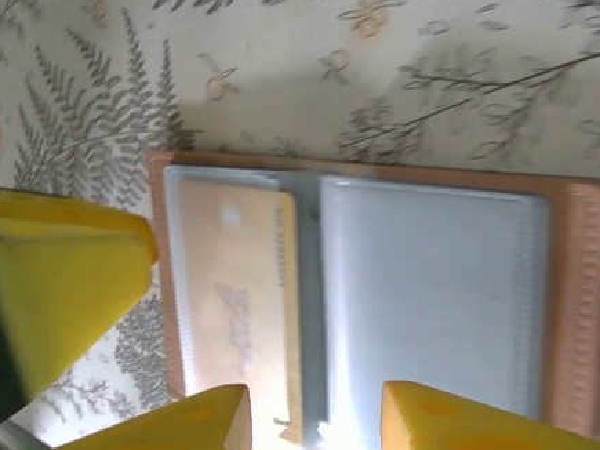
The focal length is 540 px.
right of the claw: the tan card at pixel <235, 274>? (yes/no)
No
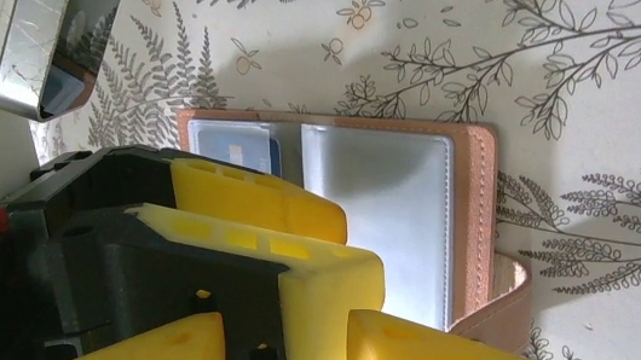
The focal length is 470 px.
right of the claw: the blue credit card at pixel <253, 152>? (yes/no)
No
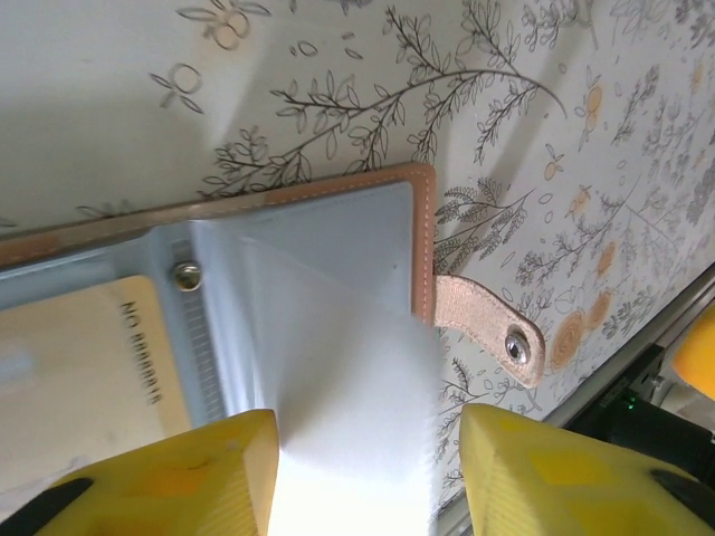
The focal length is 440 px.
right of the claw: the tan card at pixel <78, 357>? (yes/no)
No
